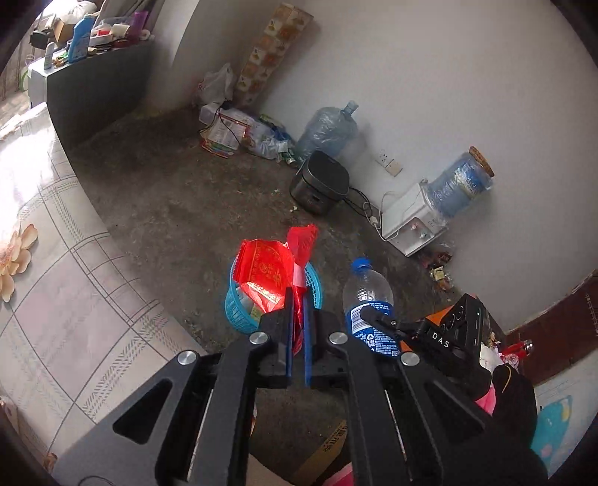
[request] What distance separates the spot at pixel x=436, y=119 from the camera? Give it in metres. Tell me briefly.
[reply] It's 1.06 m away.
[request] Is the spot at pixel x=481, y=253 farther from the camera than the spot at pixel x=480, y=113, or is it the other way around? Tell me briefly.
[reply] I'd go with the spot at pixel x=481, y=253.
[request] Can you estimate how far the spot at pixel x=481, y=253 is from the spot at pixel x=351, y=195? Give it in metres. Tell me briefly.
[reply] Somewhere around 1.18 m.
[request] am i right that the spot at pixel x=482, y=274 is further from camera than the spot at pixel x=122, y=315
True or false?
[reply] True.
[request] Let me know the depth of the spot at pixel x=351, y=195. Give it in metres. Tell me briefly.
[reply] That's 1.45 m.
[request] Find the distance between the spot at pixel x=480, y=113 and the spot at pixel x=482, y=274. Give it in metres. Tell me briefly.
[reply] About 1.32 m, straight-line.
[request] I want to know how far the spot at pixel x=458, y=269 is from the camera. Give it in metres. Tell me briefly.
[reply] Around 1.57 m.
